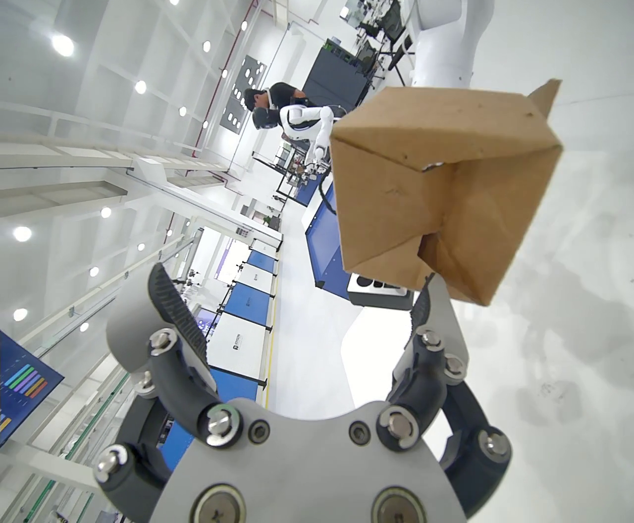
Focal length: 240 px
Looking at this photo, what's the depth of the spot at x=304, y=187? A rough figure will do. Answer in a sentence.
The depth is 2.9 meters.
Looking at this photo, what's the depth of the spot at x=247, y=189? A rough figure will do. Answer in a sentence.
The depth is 8.2 meters.
Looking at this photo, what's the depth of the spot at x=286, y=360? A rough figure will do. Answer in a sentence.
The depth is 3.3 meters.
Looking at this photo, what's the depth of the spot at x=219, y=360? A rough figure will do. Answer in a sentence.
The depth is 3.6 meters.
Looking at this photo, what's the depth of the spot at x=144, y=186? A rough figure will do. Answer in a sentence.
The depth is 6.1 meters.
Looking at this photo, what's the depth of the spot at x=489, y=369? A rough figure will do. Answer in a sentence.
The depth is 0.3 meters.
In the actual world, the spot at x=489, y=369 is how far from the spot at x=144, y=186? A rough figure will do. Answer in a sentence.
I get 7.7 meters.
